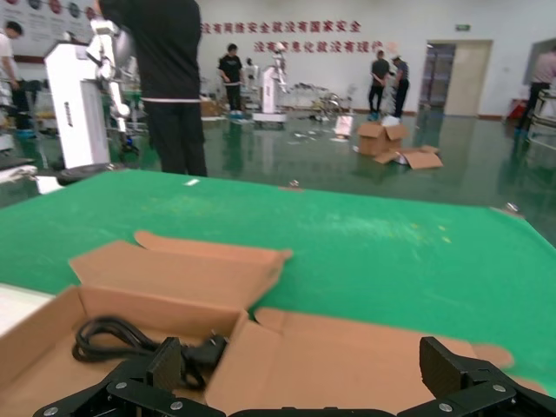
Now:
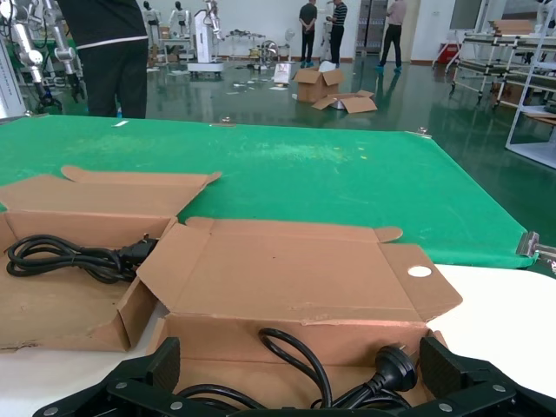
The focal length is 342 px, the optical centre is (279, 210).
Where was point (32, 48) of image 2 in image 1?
[121, 101]
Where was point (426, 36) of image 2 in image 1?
[496, 92]
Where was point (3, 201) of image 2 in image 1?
[79, 274]
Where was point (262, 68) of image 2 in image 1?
[324, 119]
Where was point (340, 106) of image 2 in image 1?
[403, 161]
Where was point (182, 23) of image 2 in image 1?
[251, 76]
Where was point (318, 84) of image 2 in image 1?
[380, 138]
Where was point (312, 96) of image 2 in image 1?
[373, 150]
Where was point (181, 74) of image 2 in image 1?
[246, 122]
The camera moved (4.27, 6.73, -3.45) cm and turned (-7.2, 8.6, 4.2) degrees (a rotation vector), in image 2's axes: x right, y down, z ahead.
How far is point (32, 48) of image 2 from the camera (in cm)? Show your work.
Same point in image 1: (121, 101)
Lens distortion: small
Without the rotation = (121, 101) rotated by (7.2, -8.6, -4.2) degrees = (32, 55)
Disparity in y = 55 - 48 = 7 px, too small to triangulate
Estimated depth: about 214.2 cm
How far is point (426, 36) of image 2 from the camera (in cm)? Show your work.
Same point in image 1: (496, 92)
Lens distortion: small
Without the rotation = (496, 92) rotated by (7.2, -8.6, -4.2) degrees = (429, 39)
Disparity in x = 429 - 426 = 3 px, too small to triangulate
Estimated depth: about 575.0 cm
